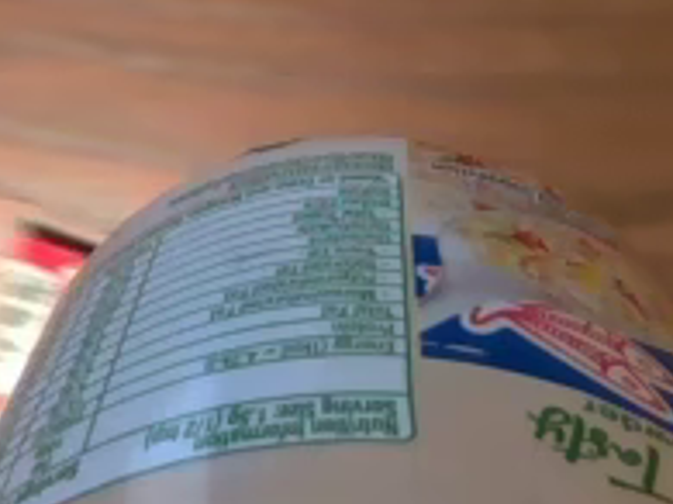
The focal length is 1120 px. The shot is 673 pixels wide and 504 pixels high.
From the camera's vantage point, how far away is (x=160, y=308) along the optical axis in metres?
0.084

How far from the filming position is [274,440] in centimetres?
6.7

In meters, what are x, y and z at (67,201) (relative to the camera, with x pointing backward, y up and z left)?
(-0.306, 0.014, 0.073)

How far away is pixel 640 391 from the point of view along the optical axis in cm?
7.7

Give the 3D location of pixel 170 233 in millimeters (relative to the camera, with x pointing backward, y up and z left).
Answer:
(-94, 2, 14)

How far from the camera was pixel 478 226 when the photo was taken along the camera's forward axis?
8.9 centimetres

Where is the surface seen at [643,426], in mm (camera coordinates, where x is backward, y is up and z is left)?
(-74, -11, -20)

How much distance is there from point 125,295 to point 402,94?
0.710ft

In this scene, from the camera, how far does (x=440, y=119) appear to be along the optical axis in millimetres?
300

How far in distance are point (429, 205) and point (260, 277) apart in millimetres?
16

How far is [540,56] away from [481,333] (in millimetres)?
231

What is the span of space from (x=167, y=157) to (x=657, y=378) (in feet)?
0.774

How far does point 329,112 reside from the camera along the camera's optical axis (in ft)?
0.982

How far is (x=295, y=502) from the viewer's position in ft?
0.205

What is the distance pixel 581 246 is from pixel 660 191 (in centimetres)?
22.2

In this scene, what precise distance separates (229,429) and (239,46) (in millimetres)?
236

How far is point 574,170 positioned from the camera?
0.303 metres

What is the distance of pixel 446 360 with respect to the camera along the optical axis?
0.073 metres
